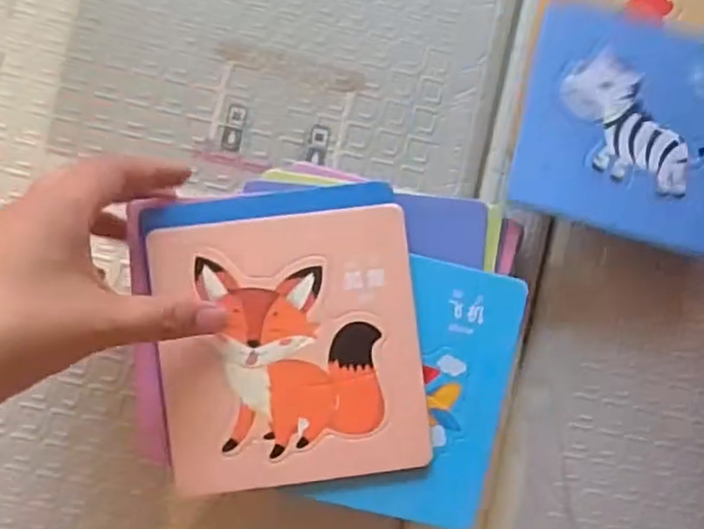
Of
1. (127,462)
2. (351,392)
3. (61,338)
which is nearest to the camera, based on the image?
(61,338)

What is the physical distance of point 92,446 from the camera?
0.394m

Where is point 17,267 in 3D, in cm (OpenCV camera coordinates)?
(-11.7, 0.3, 27.1)

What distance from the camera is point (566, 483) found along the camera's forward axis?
0.367m

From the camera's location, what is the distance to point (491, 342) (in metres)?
0.326

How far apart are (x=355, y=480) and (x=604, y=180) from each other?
0.194m

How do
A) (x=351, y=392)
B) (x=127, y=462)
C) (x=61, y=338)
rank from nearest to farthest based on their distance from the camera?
1. (x=61, y=338)
2. (x=351, y=392)
3. (x=127, y=462)

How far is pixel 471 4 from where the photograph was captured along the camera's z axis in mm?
393

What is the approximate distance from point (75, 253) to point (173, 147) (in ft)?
0.423

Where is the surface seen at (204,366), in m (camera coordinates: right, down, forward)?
(-0.066, 0.049, 0.333)

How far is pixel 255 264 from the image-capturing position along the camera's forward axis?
1.103ft

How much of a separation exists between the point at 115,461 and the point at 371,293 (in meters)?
0.177

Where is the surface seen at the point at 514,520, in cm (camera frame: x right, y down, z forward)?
(9.1, 14.4, 36.9)

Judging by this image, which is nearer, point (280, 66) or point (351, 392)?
point (351, 392)

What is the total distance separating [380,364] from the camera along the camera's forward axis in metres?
0.324

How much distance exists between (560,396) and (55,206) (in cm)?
26.2

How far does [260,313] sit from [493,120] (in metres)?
0.173

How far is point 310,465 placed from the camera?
1.062 feet

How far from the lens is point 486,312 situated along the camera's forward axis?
32.8 cm

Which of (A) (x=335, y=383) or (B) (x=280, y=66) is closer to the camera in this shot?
(A) (x=335, y=383)

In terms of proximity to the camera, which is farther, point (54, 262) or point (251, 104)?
point (251, 104)

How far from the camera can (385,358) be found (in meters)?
0.324

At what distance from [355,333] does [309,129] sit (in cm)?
12.9
